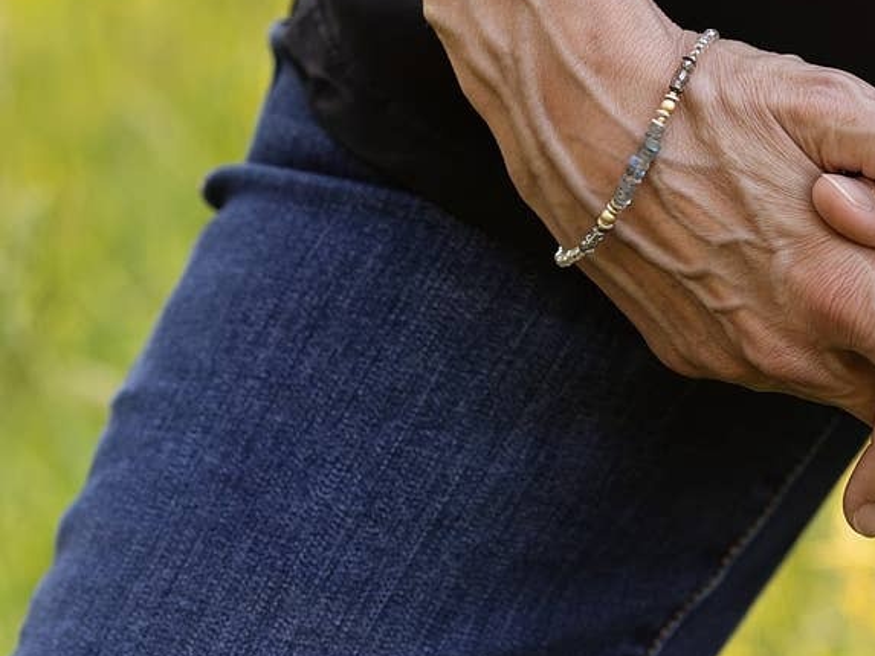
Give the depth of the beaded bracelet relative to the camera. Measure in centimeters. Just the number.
65.5
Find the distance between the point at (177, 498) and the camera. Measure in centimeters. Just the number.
70.7
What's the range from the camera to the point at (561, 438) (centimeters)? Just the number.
73.6
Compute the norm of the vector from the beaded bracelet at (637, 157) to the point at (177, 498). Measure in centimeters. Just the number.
15.2
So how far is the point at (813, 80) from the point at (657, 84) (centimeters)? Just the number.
3.6
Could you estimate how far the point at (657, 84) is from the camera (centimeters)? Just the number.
65.4
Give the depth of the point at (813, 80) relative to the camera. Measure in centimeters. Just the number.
64.8
